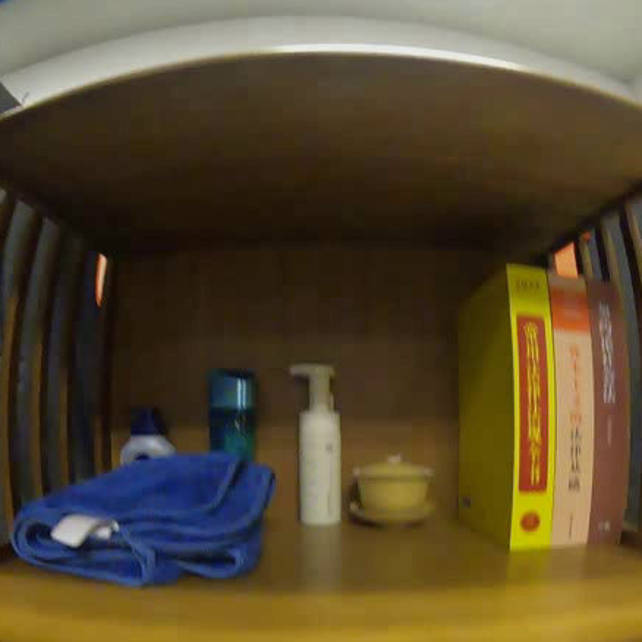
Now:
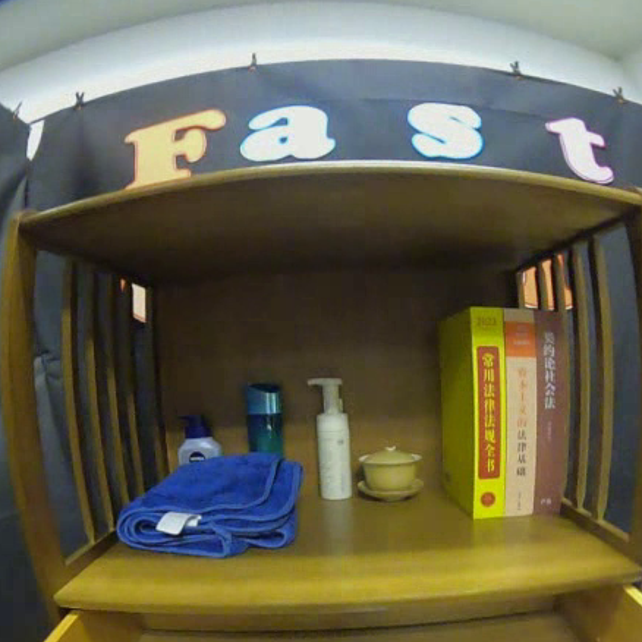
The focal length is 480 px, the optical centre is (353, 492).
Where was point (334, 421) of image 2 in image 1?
[322, 421]
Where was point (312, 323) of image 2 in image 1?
[302, 303]
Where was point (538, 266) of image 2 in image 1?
[577, 240]
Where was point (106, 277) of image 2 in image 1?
[52, 225]
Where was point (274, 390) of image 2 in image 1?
[246, 378]
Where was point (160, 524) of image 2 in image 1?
[57, 530]
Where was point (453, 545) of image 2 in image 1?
[481, 582]
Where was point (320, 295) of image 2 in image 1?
[313, 271]
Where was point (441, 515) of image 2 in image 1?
[463, 546]
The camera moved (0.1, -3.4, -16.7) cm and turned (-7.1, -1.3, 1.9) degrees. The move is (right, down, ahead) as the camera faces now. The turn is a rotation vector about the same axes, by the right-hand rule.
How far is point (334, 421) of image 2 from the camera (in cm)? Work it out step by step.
Match in image 1: (322, 421)
Lens distortion: too large to triangulate
Estimated depth ≈ 65.4 cm
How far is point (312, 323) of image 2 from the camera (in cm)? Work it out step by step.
Match in image 1: (302, 303)
Lens distortion: too large to triangulate
Estimated depth ≈ 65.2 cm
